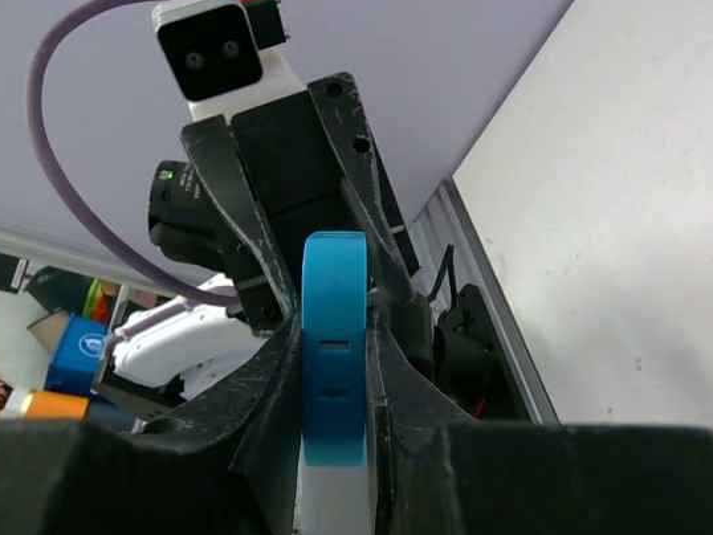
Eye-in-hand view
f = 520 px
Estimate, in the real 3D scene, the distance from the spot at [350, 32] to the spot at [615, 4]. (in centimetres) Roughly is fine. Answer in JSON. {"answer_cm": 28}
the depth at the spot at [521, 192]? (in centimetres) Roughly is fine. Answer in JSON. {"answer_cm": 57}
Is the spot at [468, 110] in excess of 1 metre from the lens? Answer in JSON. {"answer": false}
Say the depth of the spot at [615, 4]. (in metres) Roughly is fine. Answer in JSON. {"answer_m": 0.52}
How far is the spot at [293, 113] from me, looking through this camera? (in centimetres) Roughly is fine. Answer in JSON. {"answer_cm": 24}
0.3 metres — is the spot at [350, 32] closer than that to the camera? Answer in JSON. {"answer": false}
